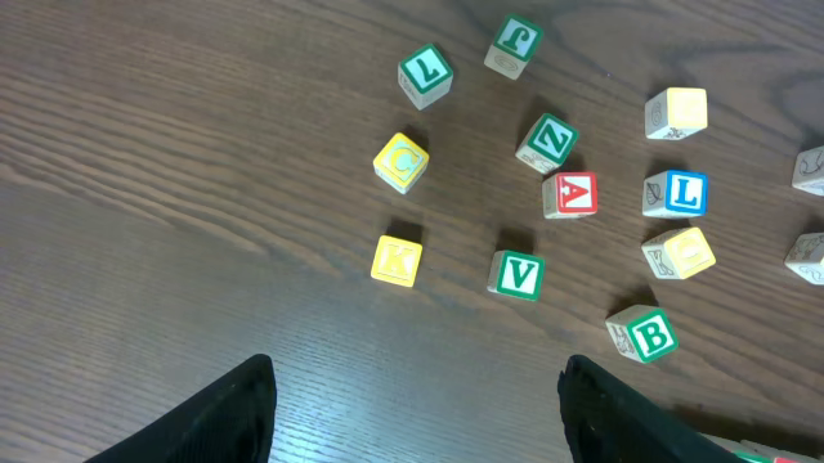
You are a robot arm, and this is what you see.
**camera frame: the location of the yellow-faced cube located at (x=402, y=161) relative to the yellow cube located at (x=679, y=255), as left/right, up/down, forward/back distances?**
left: 20 cm, up: 7 cm, back: 0 cm

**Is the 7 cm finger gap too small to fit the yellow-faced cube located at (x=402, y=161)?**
no

